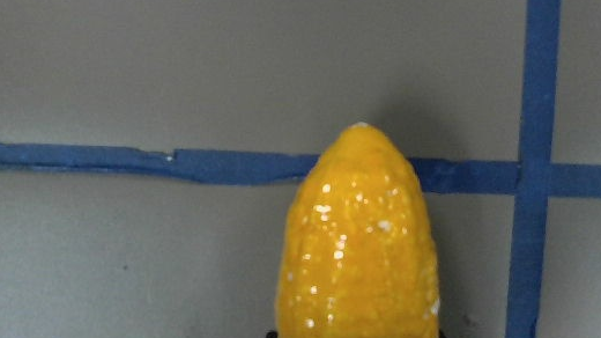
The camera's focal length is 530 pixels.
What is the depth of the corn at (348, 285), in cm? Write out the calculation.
Actual size: about 3.9 cm
Endpoints: (277, 285), (437, 285)
Size in the image = 437 - 277 = 160 px
Depth = focal length * actual size / size in the image = 530 * 3.9 / 160 = 12.9 cm
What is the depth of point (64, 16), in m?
0.149
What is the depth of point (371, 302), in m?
0.121
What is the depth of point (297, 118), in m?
0.153
